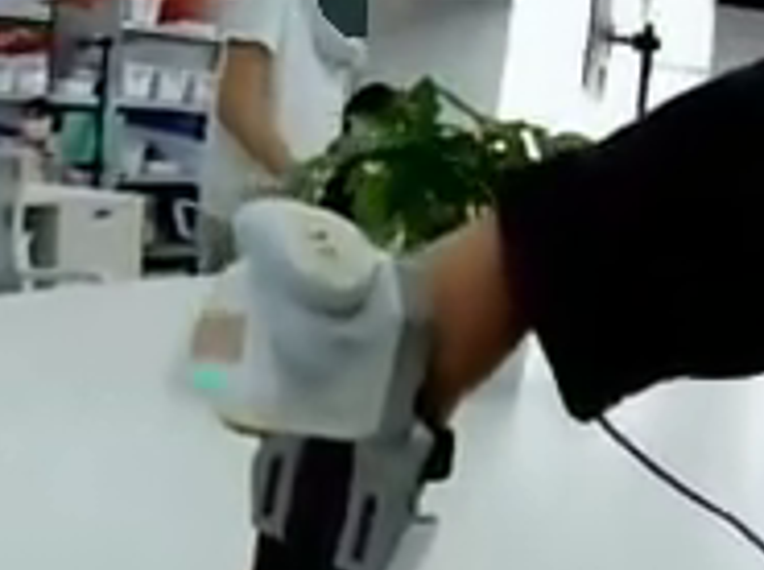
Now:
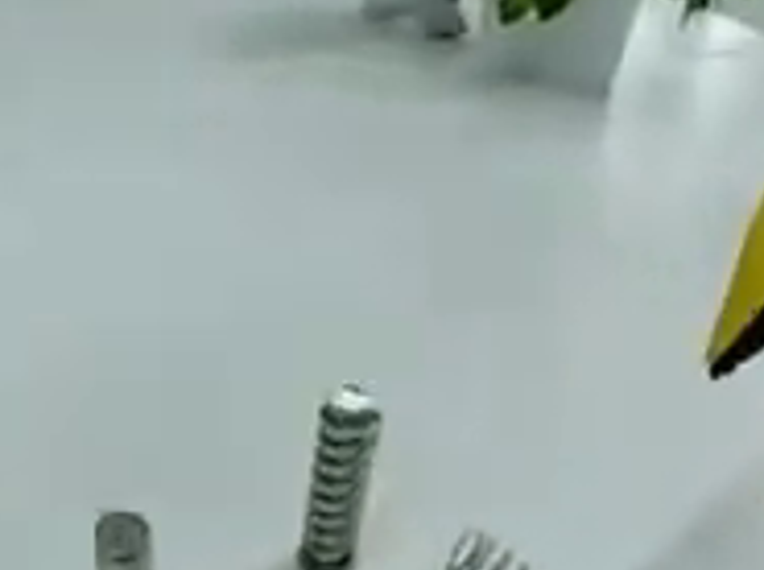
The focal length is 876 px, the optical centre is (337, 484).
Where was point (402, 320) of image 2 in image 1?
out of view
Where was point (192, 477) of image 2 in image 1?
out of view
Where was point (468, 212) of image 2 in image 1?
hidden
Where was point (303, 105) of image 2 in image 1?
hidden
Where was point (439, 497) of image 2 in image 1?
out of view
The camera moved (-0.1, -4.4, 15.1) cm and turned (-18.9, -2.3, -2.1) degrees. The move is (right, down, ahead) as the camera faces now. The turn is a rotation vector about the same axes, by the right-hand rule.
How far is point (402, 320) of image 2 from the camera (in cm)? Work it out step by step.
Match in image 1: out of view, so can't triangulate
Depth by eye ≈ 35.5 cm
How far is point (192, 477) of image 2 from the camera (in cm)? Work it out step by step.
Match in image 1: out of view, so can't triangulate
Depth by eye ≈ 26.7 cm
